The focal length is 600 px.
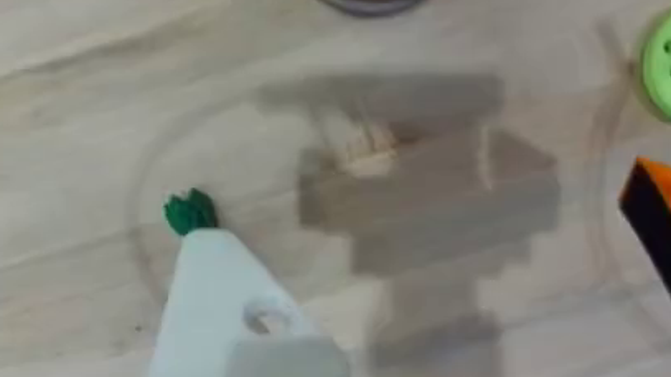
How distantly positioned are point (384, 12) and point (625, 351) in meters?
0.310

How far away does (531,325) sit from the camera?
1.473ft

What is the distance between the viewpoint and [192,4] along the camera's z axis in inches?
18.70

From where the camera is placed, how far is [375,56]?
466 millimetres

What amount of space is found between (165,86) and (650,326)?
1.351 ft

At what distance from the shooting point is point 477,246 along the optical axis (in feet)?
1.490

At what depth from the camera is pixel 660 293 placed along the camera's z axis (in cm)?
44.6

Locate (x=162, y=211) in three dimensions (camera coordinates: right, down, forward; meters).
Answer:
(-0.134, 0.018, 0.467)

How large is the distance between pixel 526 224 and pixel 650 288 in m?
0.102

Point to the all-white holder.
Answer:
(231, 321)

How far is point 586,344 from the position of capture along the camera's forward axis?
1.464 ft

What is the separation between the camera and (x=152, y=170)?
46.9 cm

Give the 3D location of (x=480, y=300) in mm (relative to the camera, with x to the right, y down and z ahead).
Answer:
(109, 84, 452)

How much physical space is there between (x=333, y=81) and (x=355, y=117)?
1.30 inches

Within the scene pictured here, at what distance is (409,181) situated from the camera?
45.9 cm
